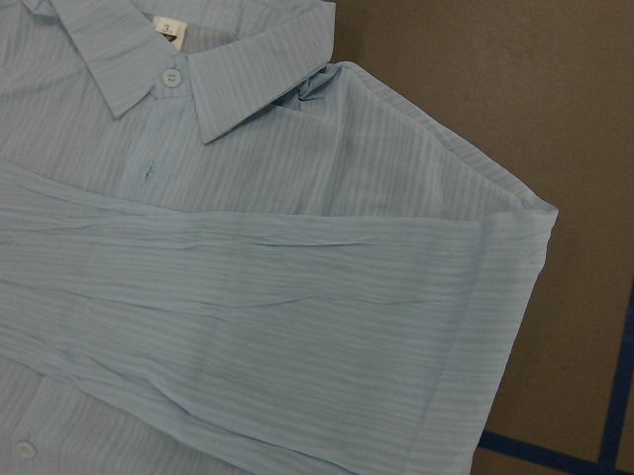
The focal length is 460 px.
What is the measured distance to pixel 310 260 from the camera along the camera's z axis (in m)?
0.288

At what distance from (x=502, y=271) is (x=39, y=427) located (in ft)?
0.964

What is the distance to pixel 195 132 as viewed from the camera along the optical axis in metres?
0.309

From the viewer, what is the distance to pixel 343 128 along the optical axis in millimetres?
300

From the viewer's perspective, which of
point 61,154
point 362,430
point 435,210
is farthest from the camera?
point 61,154

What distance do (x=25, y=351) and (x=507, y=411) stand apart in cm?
29.8

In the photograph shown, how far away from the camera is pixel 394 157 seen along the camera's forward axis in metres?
0.296

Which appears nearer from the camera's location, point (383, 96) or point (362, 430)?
point (362, 430)

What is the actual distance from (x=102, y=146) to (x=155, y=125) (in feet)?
0.127

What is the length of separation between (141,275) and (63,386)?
0.082m

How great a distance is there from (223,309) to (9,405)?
144 mm

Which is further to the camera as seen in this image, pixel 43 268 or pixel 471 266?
pixel 43 268

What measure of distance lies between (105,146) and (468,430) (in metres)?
0.291

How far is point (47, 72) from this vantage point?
32.2 centimetres

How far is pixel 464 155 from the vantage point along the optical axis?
0.294 m

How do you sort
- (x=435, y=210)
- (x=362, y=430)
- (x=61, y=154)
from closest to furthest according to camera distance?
(x=362, y=430)
(x=435, y=210)
(x=61, y=154)

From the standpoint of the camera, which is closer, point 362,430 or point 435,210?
point 362,430

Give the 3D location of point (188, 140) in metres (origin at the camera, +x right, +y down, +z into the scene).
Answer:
(-0.087, -0.065, 0.308)

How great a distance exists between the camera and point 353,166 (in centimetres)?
29.7

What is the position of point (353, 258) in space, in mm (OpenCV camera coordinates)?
(22, 14, 287)

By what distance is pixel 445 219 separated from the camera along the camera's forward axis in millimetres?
287

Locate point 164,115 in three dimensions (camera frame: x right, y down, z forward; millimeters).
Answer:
(-104, -82, 311)

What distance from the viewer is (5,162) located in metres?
0.312
